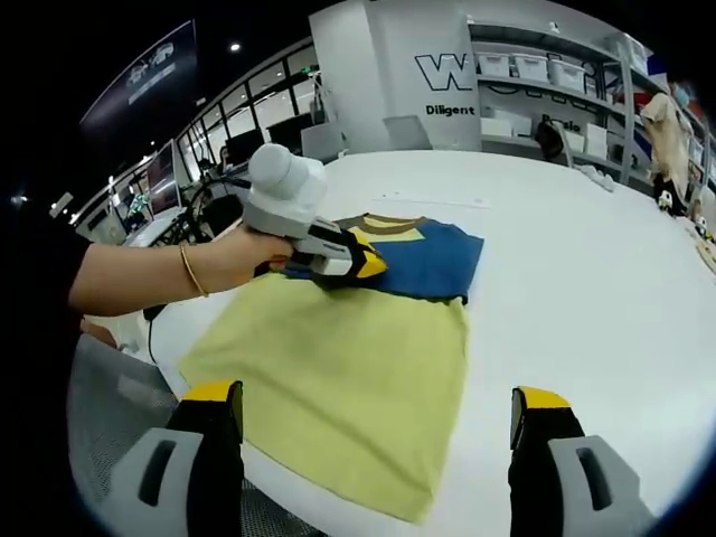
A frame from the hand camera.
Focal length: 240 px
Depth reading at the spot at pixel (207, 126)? approximately 3.48 m
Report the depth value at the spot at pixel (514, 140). approximately 1.42 m
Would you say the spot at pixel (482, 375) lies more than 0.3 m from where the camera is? no
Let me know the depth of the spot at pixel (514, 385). approximately 0.18 m
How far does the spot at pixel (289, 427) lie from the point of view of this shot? approximately 0.18 m
